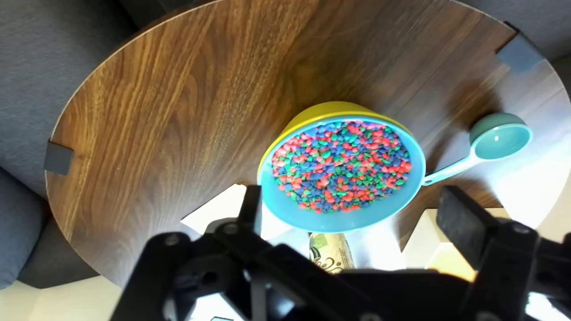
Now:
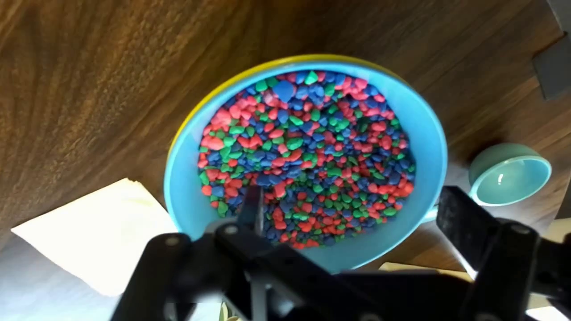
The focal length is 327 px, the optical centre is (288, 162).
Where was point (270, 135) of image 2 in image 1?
[310, 153]
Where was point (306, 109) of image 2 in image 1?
[327, 135]
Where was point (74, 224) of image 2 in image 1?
[212, 213]
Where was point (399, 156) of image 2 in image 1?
[396, 148]
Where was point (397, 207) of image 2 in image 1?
[404, 178]
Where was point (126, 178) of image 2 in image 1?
[235, 184]
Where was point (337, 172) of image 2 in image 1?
[358, 164]
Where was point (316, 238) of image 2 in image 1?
[357, 204]
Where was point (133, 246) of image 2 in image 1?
hidden
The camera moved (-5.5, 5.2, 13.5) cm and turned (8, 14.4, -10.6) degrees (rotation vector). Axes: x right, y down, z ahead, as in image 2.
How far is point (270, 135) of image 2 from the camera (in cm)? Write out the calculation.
Same point in image 1: (310, 153)
Lens distortion: small
Without the rotation = (310, 153) rotated by (-8, -14.4, 10.6) degrees = (224, 196)
Parallax in y = 196 - 135 = 61 px
Pixels from centre = 196 - 162 = 34 px
Depth = (focal length * move down - pixels from centre * move ahead) / parallax = (327 * 5.2 - 34 * 13.5) / 61 = (1700.4 - 459) / 61 = 1241.4 / 61 = 20.4 cm
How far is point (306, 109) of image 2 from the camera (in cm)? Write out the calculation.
Same point in image 1: (327, 135)
Lens distortion: small
Without the rotation = (327, 135) rotated by (-8, -14.4, 10.6) degrees = (245, 181)
Parallax in y = 181 - 109 = 72 px
Pixels from centre = 181 - 162 = 19 px
Depth = (focal length * move down - pixels from centre * move ahead) / parallax = (327 * 5.2 - 19 * 13.5) / 72 = (1700.4 - 256.5) / 72 = 1443.9 / 72 = 20.1 cm
